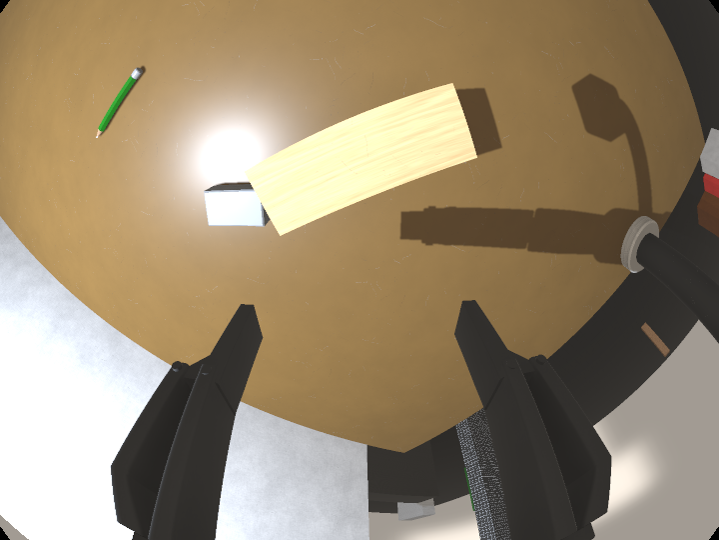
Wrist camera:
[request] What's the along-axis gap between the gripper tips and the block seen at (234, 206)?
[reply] 120 millimetres
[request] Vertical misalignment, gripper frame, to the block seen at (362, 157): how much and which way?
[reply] up by 72 millimetres
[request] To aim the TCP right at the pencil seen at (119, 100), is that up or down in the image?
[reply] up
